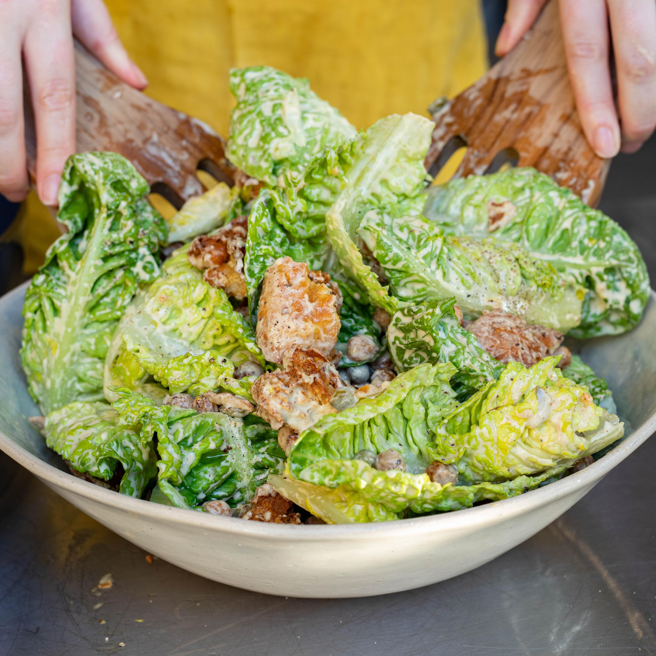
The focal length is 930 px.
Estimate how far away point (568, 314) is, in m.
0.393
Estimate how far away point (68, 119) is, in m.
0.421
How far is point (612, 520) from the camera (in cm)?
38.7
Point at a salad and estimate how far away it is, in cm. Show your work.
Location: (323, 323)
Edge pixels: (25, 323), (635, 323)
Span in pixels = 635 - 25 = 610 px
Actual span ≈ 23.8 cm
Distance = focal length × actual span / span in pixels = 930 × 23.8 / 610 = 36.3 cm
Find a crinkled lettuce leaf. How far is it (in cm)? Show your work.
Location: (413, 487)
Edge pixels: (303, 479), (557, 477)
Span in pixels = √((557 - 303)² + (479 - 477)²) = 254 px
Actual span ≈ 8.0 cm
Distance = focal length × actual span / span in pixels = 930 × 8.0 / 254 = 29.3 cm
